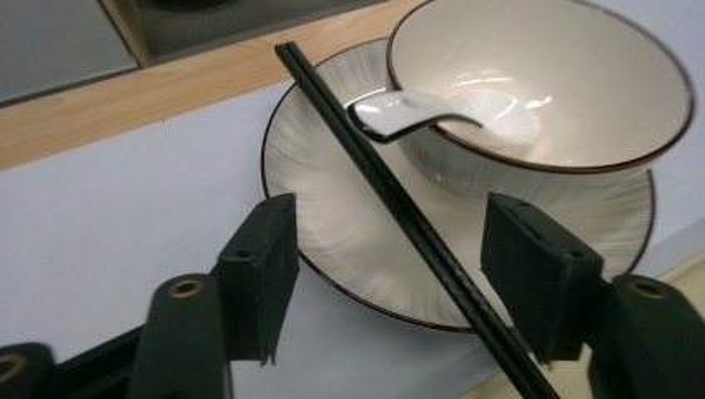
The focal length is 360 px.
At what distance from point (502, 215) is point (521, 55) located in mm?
129

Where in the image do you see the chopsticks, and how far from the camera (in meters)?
[416,225], 0.142 meters

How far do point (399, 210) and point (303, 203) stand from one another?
53 mm

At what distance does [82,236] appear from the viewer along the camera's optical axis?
0.19m

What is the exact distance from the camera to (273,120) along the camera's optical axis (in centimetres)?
18.3

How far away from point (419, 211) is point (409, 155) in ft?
0.08

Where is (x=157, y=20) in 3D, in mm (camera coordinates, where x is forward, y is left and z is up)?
(1407, 769, 704)

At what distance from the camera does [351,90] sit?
215 mm

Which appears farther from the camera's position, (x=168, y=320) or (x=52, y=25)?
(x=52, y=25)

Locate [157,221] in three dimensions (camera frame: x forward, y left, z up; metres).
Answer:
(0.190, 0.103, -0.012)

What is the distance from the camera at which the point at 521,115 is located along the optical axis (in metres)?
0.18

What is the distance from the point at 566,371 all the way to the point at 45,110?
36.6 centimetres

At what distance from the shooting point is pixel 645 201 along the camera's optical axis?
0.504 feet

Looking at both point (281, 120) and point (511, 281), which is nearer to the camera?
point (511, 281)

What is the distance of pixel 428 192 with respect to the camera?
0.19m

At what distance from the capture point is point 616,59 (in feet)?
0.52

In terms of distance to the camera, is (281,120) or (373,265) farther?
(281,120)

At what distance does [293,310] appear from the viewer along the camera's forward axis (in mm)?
161
